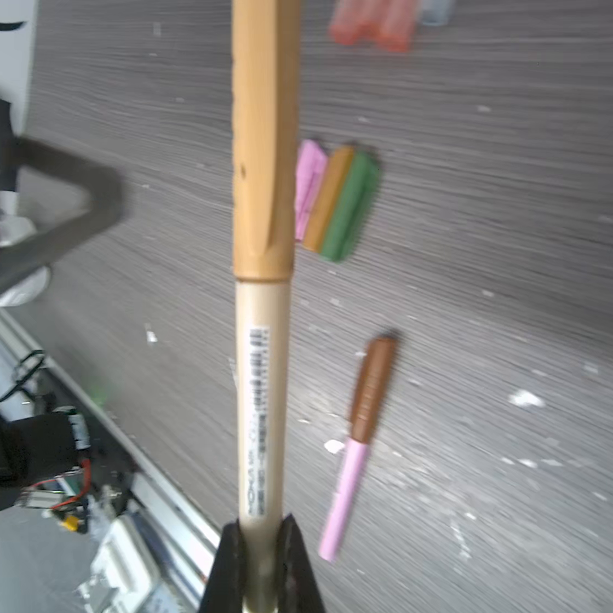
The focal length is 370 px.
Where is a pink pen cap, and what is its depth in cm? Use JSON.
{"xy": [309, 157], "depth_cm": 22.4}
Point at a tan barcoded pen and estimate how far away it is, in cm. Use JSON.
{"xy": [269, 38], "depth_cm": 6.2}
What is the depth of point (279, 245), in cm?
7.0
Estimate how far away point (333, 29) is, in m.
0.21
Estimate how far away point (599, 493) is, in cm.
16.0
